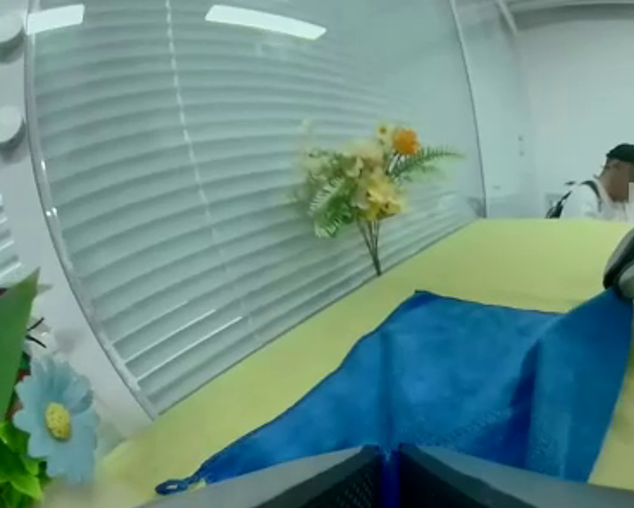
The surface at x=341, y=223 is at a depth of 32.4 cm.
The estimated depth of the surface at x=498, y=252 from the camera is 39.0 cm.
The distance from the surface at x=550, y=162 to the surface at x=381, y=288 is 286.4 cm.
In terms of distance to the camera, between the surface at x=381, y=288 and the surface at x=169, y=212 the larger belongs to the surface at x=381, y=288.
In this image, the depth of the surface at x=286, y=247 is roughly 34.7 cm.
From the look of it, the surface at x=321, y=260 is 38.1 cm from the camera.
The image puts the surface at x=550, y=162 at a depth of 195.6 cm.
